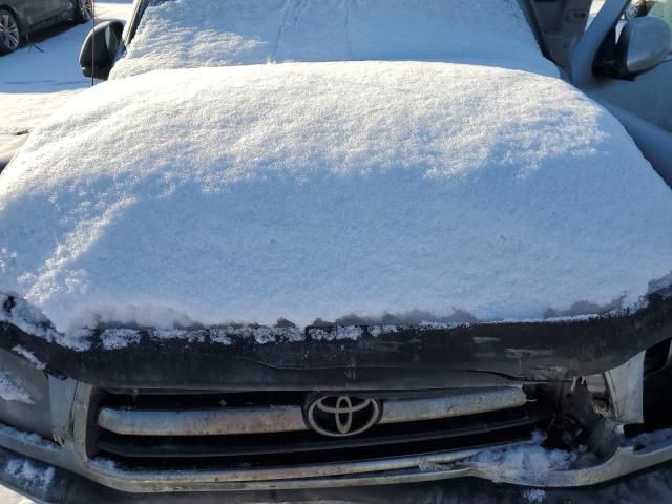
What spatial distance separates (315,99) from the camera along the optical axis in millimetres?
1876

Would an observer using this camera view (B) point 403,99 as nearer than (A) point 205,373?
No

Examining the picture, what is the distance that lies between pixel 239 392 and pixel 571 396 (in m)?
0.85

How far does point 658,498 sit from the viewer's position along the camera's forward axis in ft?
5.05

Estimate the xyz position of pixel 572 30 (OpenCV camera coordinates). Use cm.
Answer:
(144, -135, 383)

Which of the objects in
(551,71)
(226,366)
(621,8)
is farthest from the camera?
(621,8)

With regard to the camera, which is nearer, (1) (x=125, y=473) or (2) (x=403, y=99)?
(1) (x=125, y=473)

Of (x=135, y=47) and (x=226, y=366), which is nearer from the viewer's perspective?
(x=226, y=366)

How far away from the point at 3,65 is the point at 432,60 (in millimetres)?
7510

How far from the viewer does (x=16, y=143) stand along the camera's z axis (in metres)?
2.33

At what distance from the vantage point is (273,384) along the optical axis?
139 centimetres

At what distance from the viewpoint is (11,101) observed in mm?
6602

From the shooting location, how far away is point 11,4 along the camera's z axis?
8.48m

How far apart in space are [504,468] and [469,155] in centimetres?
79

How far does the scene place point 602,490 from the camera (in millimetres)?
1550

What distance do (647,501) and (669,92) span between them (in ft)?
9.79

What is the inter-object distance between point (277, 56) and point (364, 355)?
1.56m

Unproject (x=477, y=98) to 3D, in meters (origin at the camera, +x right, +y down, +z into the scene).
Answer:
(0.42, -0.46, 1.88)

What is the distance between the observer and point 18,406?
163 cm

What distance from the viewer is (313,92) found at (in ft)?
6.31

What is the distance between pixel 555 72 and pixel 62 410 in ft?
6.73

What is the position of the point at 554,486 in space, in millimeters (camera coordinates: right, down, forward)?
(538, 577, 1545)

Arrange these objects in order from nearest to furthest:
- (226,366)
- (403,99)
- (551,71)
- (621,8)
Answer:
1. (226,366)
2. (403,99)
3. (551,71)
4. (621,8)
